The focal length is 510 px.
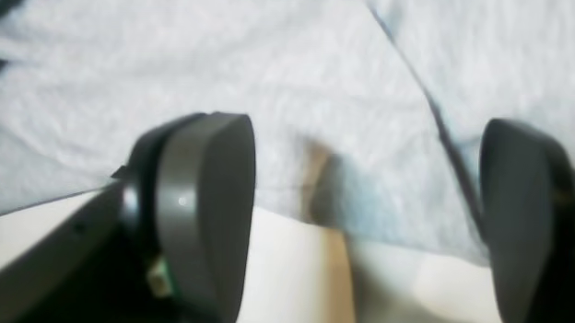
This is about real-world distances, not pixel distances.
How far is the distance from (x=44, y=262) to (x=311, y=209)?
107 millimetres

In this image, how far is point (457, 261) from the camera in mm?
148

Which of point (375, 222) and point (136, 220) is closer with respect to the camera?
point (136, 220)

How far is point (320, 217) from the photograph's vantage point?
0.173 m

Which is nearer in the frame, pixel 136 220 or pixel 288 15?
pixel 136 220

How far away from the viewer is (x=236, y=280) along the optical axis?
101mm

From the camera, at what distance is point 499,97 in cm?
13.4

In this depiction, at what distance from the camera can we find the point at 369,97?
0.156 metres

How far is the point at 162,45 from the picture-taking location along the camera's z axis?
8.04 inches

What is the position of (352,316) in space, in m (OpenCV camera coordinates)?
(0.023, 0.054, 0.172)

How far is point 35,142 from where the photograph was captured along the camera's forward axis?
0.824ft

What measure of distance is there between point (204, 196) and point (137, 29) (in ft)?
0.470

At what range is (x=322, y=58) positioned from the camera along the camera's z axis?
16.5 centimetres

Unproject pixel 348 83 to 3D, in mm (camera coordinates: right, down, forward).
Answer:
(20, -25, 160)

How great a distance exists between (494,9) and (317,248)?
9.6 centimetres

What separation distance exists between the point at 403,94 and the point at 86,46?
0.144 m

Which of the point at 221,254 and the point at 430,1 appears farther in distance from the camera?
the point at 430,1
